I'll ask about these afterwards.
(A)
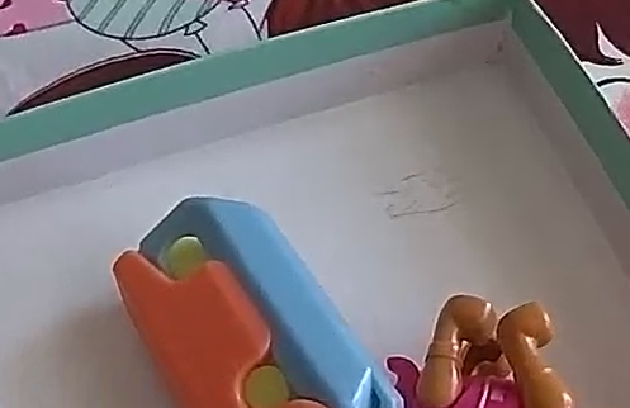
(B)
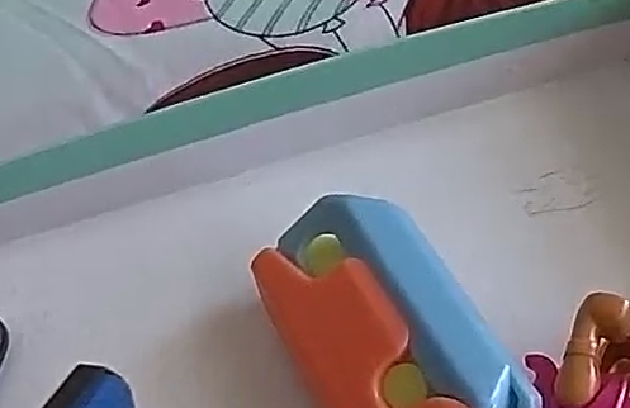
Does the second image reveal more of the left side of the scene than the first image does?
Yes.
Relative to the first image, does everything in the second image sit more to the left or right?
Right.
